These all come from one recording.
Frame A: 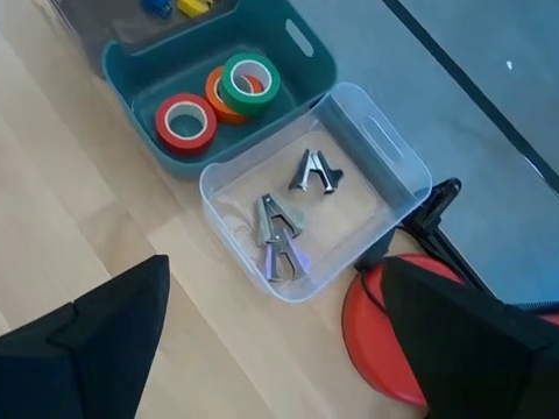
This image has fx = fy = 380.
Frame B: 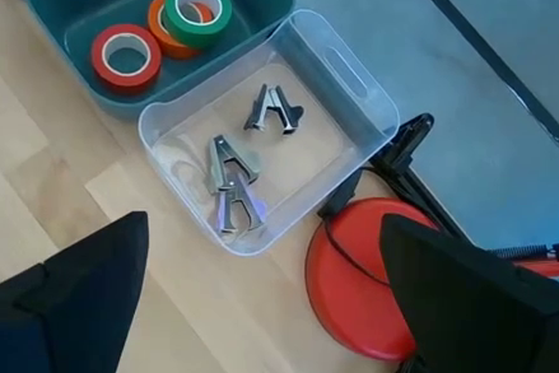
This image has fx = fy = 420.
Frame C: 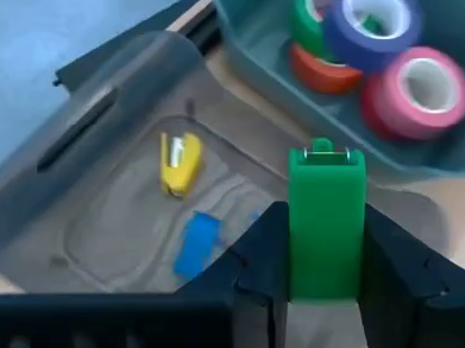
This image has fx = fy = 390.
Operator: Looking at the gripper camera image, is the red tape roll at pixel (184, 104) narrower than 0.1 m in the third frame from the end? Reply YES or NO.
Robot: YES
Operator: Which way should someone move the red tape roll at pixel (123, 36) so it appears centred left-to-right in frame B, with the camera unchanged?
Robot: right
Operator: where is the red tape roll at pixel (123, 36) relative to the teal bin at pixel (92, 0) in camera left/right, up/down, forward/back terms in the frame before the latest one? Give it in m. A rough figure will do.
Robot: 0.03 to the right, 0.04 down and 0.01 back
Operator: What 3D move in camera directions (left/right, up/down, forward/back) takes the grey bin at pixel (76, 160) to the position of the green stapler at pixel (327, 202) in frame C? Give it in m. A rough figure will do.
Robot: 0.14 to the right, 0.01 down and 0.15 back
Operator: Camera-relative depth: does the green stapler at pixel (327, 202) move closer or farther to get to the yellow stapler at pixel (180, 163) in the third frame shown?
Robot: farther
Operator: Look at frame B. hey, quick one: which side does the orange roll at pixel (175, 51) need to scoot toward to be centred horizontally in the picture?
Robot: right
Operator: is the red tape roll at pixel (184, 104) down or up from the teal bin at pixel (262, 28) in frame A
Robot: down
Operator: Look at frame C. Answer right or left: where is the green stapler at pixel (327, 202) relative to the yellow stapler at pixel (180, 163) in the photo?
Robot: right
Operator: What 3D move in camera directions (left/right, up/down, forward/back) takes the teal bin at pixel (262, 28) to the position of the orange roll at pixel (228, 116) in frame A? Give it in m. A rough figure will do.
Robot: 0.04 to the left, 0.10 down and 0.02 back
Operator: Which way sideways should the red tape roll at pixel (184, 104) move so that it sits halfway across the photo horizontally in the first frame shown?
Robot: right
